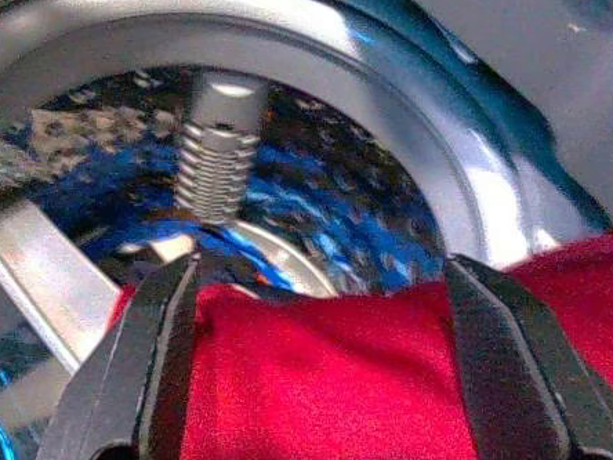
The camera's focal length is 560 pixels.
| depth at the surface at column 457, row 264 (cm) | 10.5 |
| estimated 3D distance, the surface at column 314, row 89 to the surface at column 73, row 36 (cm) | 19.9 |
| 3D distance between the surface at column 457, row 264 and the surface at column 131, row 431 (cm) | 6.3 |
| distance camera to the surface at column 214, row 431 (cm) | 10.1 |
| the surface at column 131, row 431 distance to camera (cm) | 6.8 |
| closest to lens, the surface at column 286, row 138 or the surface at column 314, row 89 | surface at column 314, row 89 |
